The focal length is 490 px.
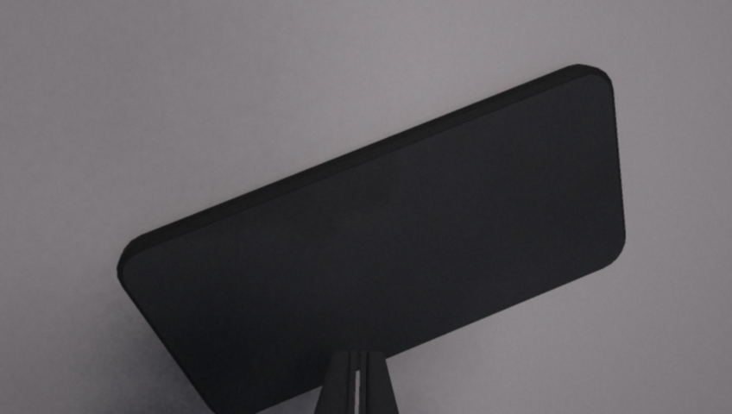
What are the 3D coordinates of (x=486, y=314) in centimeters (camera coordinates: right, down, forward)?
(4.1, 3.7, 16.9)

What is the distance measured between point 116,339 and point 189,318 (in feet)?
0.09

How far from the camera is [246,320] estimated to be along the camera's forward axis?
5.90 inches

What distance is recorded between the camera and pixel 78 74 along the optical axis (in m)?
0.12

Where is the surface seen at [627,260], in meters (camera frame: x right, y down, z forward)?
(0.098, 0.020, 0.184)

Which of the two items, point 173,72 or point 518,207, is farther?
point 518,207

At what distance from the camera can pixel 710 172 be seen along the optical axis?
0.17 m

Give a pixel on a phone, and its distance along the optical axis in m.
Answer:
(387, 242), 0.149 m

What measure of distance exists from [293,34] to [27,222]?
0.286 ft

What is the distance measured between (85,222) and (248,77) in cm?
6.0

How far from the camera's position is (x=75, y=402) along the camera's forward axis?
0.16 m

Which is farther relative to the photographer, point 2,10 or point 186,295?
point 186,295

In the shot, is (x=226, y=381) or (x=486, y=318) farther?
(x=486, y=318)

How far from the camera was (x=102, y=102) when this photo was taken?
12.4cm

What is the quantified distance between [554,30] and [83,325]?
0.16 metres

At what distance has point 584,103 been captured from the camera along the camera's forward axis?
143mm

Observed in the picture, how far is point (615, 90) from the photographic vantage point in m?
0.15

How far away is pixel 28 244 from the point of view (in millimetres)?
135
